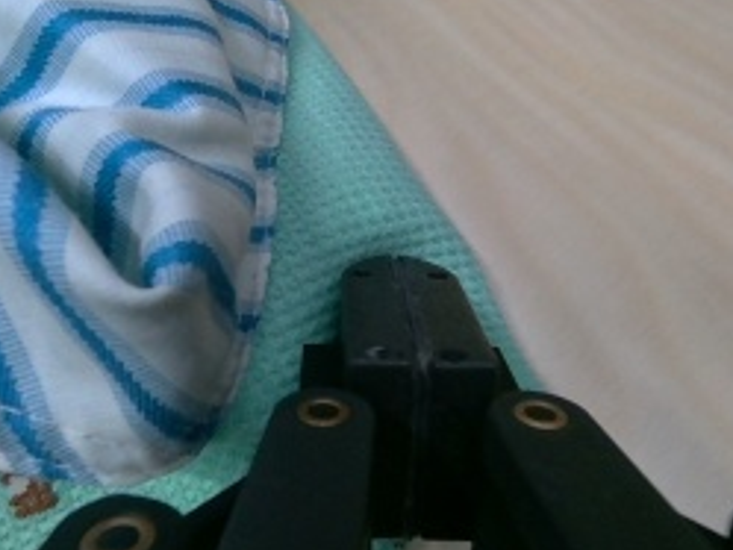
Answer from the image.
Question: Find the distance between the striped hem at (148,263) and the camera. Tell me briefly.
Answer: Approximately 8.6 cm.

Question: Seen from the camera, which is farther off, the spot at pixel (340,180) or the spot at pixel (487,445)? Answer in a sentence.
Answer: The farther one is the spot at pixel (340,180).

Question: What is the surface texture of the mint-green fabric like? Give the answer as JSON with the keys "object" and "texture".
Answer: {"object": "mint-green fabric", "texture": "waffle-like"}

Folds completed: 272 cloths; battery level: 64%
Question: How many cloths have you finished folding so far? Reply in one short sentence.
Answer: I have finished folding 272 cloths so far.

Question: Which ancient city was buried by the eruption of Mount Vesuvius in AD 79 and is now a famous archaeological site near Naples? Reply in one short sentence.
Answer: The city was Pompeii.

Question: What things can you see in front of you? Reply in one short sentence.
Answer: I can see a white cloth with blue stripes, a mint-green textured cloth, a pale surface and my black gripper.

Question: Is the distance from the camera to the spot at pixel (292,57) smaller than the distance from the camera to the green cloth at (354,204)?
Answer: No

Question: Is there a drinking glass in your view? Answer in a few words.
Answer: No, there isn't one.

